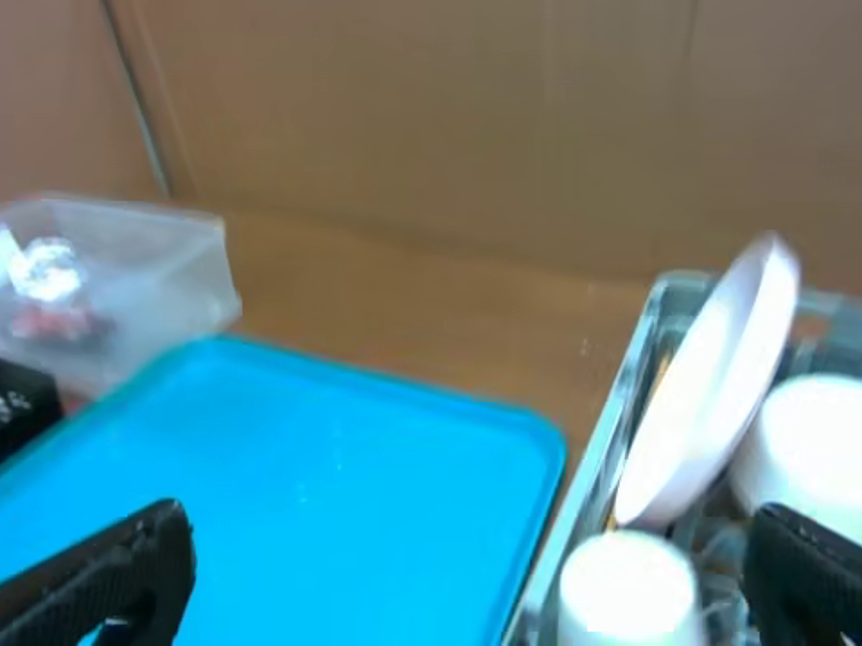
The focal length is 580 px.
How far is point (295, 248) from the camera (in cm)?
81.5
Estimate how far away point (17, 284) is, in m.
0.667
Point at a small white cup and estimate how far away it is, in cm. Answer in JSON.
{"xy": [629, 598], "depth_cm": 24.5}
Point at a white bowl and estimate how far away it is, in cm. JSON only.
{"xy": [756, 322], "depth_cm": 26.5}
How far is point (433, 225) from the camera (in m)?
0.783
